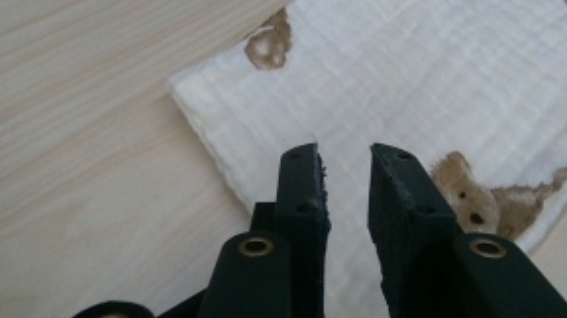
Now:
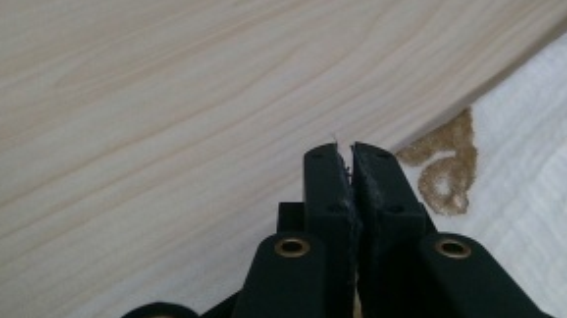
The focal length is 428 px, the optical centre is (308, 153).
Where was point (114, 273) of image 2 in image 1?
[12, 112]
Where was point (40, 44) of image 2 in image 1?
out of view
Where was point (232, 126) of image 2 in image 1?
[113, 6]
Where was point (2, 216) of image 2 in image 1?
out of view
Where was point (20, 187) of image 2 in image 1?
out of view
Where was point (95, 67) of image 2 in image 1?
out of view
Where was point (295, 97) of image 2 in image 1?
out of view
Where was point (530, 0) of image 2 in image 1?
out of view
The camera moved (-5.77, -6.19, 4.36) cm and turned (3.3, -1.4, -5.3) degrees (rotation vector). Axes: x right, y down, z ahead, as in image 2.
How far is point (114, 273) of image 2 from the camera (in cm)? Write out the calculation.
Match in image 1: (12, 112)
Lens distortion: small
With the camera's turn undone = (12, 112) rotated by (-3.3, 1.4, 5.3) degrees = (33, 111)
Parallax in y = 111 − 273 = -162 px
Pixels from centre = 111 − 153 = -42 px
Depth = (focal length × move down − pixels from centre × move ahead) ÷ parallax = (428 × (-6.19) − (-42) × 4.36) ÷ (-162) = (-2649.32 − (-183.12)) ÷ (-162) = -2466.2 ÷ (-162) = 15.2 cm
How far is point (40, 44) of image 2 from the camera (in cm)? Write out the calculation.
Match in image 1: out of view, so can't triangulate
Depth by eye ≈ 21.3 cm
